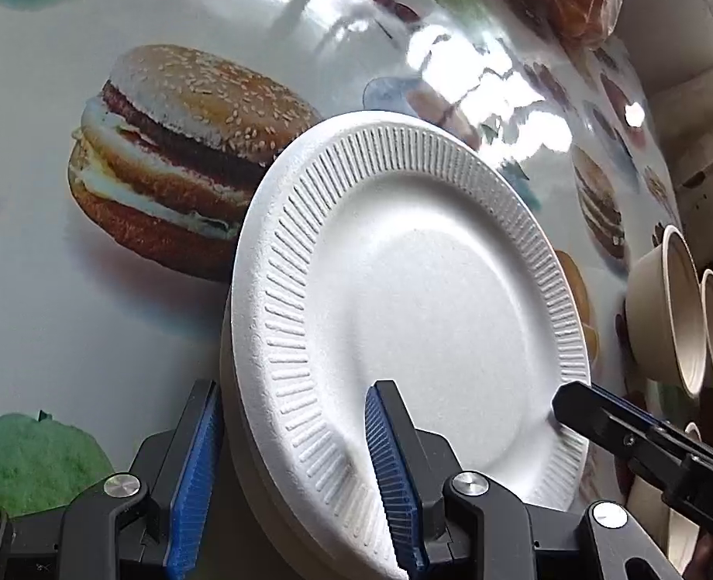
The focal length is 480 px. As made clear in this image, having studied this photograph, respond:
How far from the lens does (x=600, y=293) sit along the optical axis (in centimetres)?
30.4

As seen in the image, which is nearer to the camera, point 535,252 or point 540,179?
point 535,252

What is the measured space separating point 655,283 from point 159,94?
31.2 cm

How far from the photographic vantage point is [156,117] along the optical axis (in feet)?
0.45

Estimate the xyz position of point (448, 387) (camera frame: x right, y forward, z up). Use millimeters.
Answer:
(33, 164, -34)

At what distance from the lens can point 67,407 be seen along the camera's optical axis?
0.343ft

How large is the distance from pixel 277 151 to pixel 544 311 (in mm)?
134

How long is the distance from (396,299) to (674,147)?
34.88 inches

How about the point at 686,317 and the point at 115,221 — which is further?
the point at 686,317

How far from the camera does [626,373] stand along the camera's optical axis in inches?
12.43

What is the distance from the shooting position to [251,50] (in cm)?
16.4

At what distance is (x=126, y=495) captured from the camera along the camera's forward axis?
0.229ft

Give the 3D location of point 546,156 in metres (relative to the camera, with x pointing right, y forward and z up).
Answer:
(0.131, 0.297, 0.088)

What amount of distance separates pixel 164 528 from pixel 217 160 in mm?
115

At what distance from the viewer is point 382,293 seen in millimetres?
158

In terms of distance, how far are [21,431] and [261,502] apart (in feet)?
0.22

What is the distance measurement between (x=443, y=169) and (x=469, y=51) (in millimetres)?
140

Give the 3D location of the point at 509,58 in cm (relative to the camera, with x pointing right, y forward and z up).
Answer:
(11.5, 30.4, 16.4)

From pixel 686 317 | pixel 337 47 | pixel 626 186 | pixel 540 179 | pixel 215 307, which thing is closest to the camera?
pixel 215 307

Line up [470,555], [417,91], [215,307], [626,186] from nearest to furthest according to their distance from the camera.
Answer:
[470,555]
[215,307]
[417,91]
[626,186]

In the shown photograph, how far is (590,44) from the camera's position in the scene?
1.439 ft

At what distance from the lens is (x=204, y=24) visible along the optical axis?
153mm

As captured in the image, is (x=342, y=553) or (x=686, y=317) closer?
(x=342, y=553)
